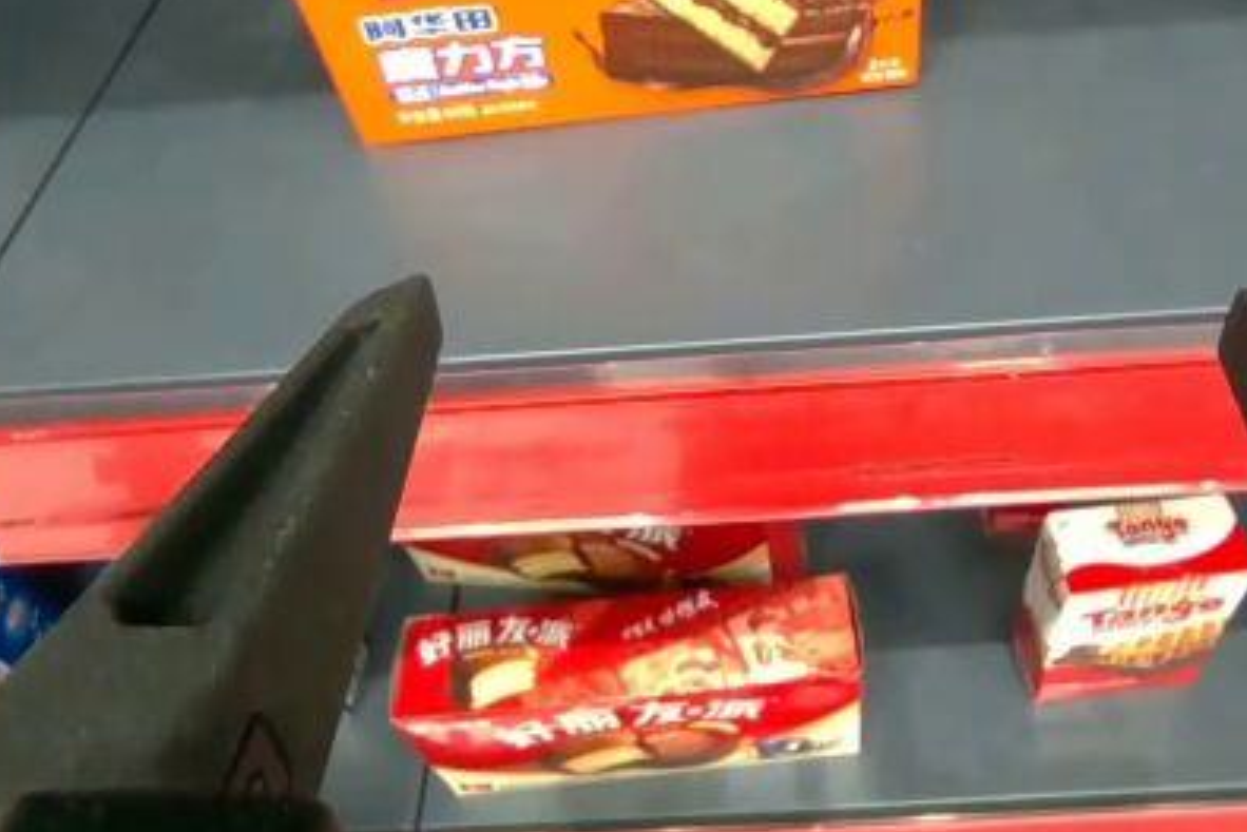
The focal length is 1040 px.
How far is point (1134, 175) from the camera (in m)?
0.30
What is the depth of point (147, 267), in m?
0.30
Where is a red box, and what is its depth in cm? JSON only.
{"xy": [701, 678], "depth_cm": 52.5}
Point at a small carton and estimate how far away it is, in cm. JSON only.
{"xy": [659, 555], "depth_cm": 62.1}
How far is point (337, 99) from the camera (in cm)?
34.5
